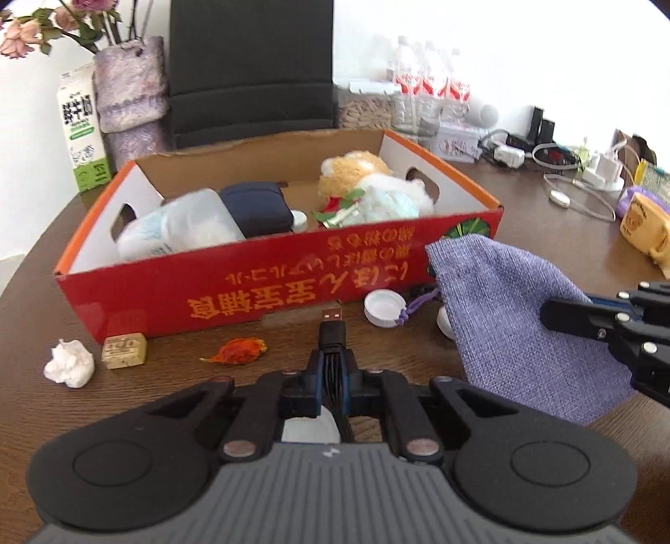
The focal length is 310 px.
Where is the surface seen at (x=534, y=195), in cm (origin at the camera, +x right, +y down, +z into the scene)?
(34.4, -14.5, 43.6)

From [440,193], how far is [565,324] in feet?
0.63

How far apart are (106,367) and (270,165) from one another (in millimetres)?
294

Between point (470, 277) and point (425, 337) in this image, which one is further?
point (425, 337)

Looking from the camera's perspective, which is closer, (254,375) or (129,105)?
(254,375)

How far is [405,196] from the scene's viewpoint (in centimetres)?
21.8

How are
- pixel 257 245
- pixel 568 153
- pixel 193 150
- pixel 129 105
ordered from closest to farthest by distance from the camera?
pixel 257 245 < pixel 193 150 < pixel 129 105 < pixel 568 153

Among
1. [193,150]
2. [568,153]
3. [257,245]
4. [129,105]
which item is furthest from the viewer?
[568,153]

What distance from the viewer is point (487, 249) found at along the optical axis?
6.69 inches

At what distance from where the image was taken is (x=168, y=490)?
41 mm

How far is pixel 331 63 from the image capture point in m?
0.39

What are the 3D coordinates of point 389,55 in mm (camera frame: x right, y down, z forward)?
(112, -444, 492)

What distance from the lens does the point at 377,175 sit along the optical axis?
0.960ft

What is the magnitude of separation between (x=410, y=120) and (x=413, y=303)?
37.5 centimetres

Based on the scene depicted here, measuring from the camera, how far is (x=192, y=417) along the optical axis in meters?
0.07

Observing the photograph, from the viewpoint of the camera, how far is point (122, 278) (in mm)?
156

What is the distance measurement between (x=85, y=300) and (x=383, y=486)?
8.02 inches

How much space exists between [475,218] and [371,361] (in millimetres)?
126

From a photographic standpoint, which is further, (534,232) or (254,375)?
(534,232)

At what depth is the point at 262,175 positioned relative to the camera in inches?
14.71

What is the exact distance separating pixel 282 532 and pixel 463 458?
0.125ft

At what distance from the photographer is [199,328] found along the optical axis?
8.02 inches

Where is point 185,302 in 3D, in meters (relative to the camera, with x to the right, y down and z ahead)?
(-0.093, 0.014, 0.184)
